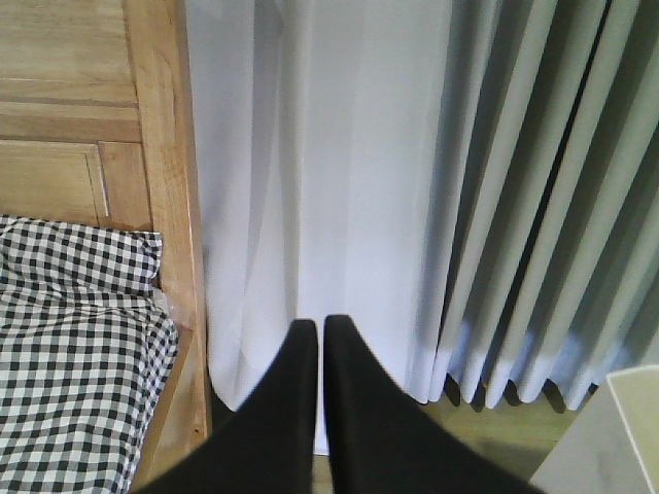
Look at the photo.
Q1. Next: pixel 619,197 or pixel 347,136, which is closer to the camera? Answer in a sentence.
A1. Looking at pixel 619,197 and pixel 347,136, the camera sits closer to pixel 347,136.

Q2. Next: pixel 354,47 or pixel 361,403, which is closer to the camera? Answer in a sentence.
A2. Looking at pixel 354,47 and pixel 361,403, the camera sits closer to pixel 361,403.

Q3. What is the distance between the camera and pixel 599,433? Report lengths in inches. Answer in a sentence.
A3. The image puts pixel 599,433 at a depth of 27.5 in.

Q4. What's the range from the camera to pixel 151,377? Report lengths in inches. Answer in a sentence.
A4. The image puts pixel 151,377 at a depth of 28.1 in.

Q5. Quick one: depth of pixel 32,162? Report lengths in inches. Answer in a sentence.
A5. Relative to the camera, pixel 32,162 sits at a depth of 29.9 in.

